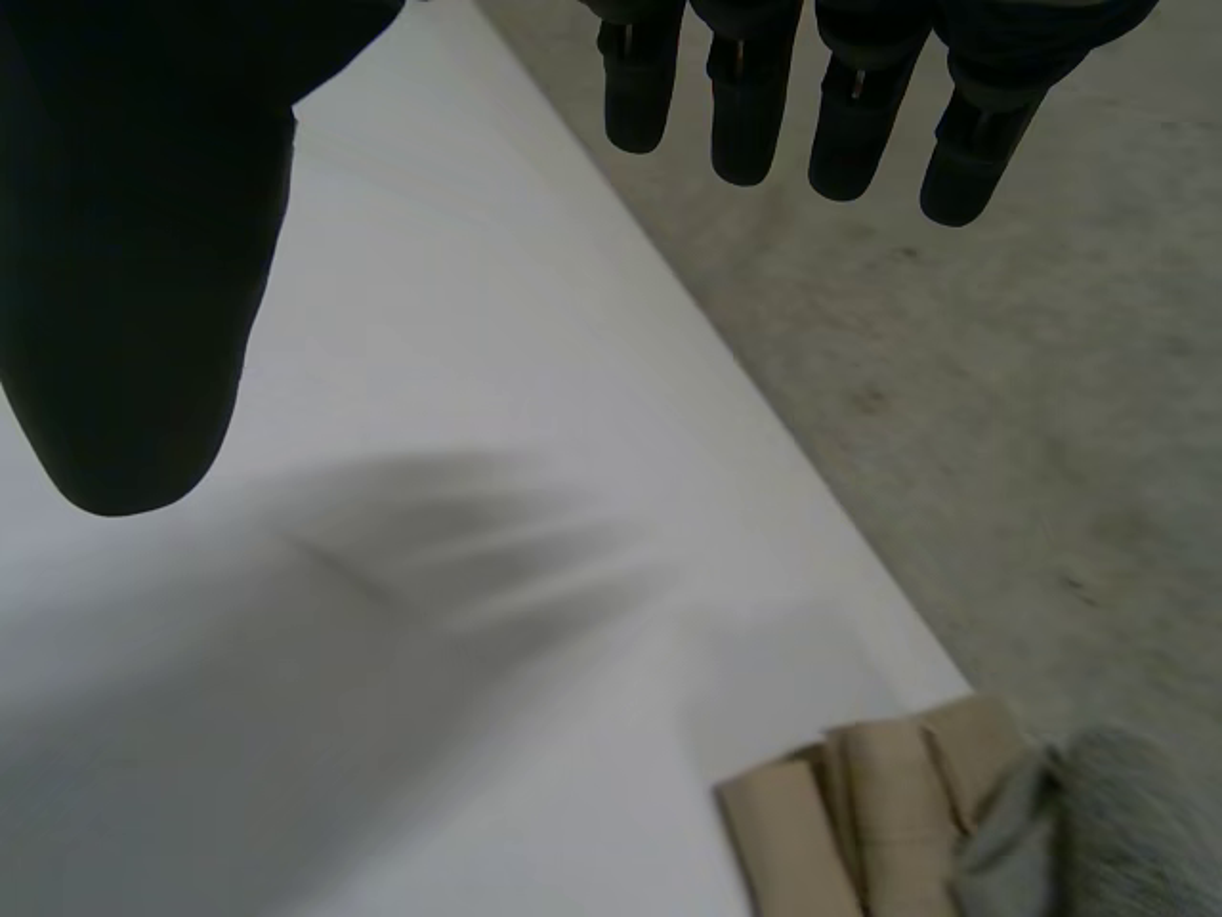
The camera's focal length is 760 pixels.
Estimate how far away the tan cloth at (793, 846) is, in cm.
25.6
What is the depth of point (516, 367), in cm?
35.7
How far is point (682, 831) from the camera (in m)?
0.246
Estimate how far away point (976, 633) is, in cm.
59.4
